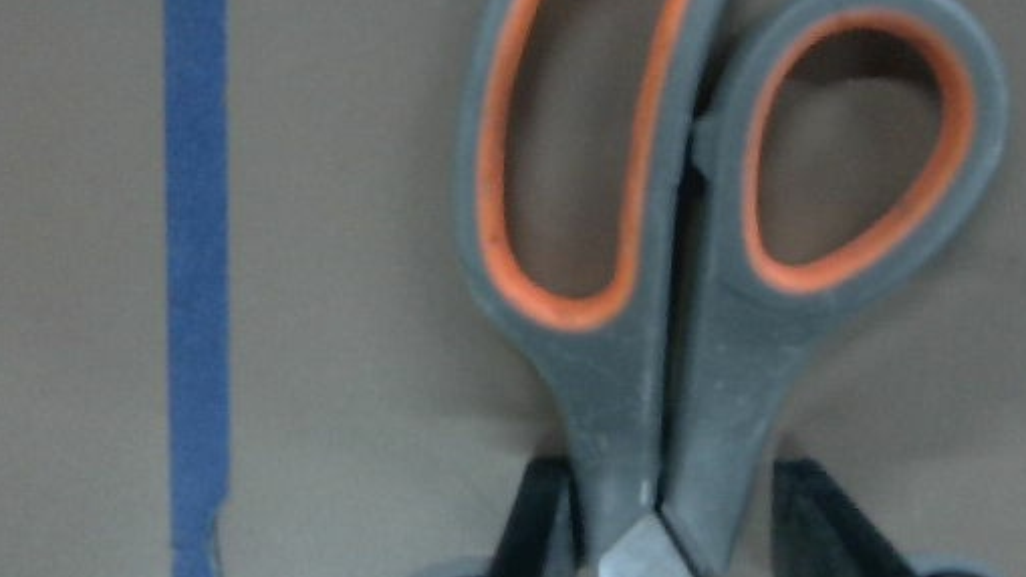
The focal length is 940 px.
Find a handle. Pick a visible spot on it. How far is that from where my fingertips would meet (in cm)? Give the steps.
Where the fingertips would meet: pixel (674, 512), depth: about 16.0 cm
Handle: pixel (593, 343), depth: about 13.8 cm
Forward = object depth - fingertip depth = 13.8 - 16.0 = -2.2 cm
Right of the fingertips: about -1.4 cm
Down from the fingertips: about -3.3 cm
Straight-line distance = sqrt(forward^2 + right^2 + down^2) = sqrt((-2.2)^2 + (-1.4)^2 + (-3.3)^2) = 4.2 cm
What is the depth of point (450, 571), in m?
0.150
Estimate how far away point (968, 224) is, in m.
0.146
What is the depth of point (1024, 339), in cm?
14.8
